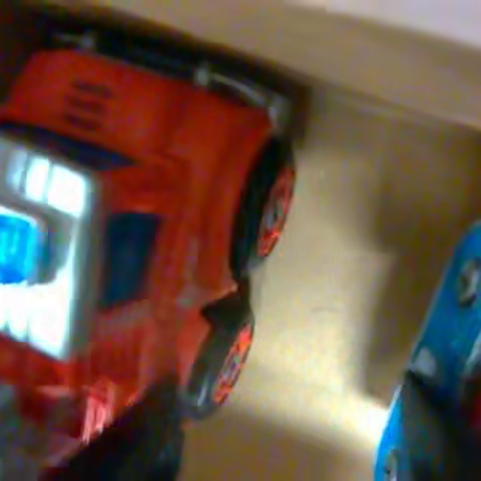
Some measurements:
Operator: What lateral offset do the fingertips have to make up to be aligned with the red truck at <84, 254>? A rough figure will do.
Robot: Left by 3 cm
